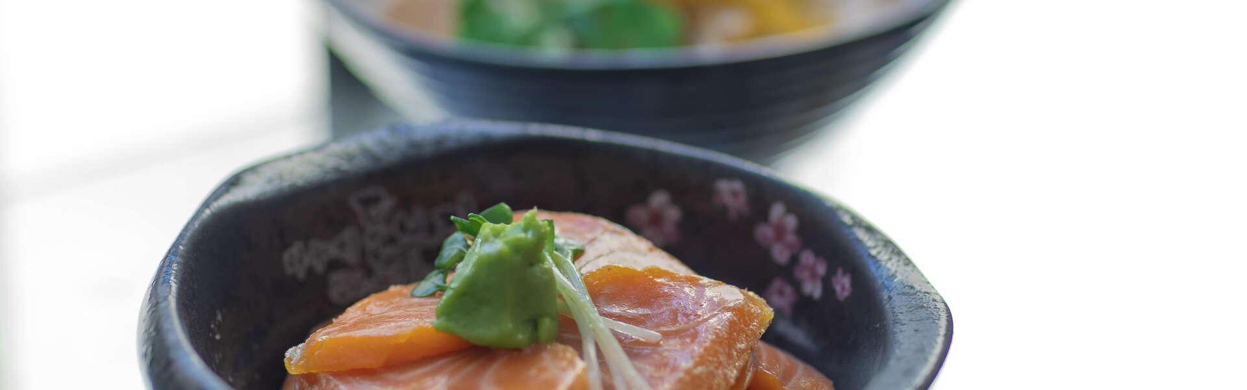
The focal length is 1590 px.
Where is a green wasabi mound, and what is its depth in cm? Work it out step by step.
Position in the image: (504, 288)
Edge pixels: (475, 344), (536, 214)
Apparent size = √((536 − 475)² + (344 − 214)²) = 144 px
True size ≈ 2.3 cm
Distance = focal length × true size ÷ apparent size = 1590 × 2.3 ÷ 144 = 25.4 cm
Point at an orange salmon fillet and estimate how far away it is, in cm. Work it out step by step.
Position in the image: (375, 335)
Edge pixels: (286, 357), (466, 340)
Apparent size = √((466 − 286)² + (357 − 340)²) = 181 px
True size ≈ 3.0 cm
Distance = focal length × true size ÷ apparent size = 1590 × 3.0 ÷ 181 = 26.4 cm
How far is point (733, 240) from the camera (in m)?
0.322
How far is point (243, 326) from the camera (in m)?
0.293
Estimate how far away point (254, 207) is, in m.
0.302
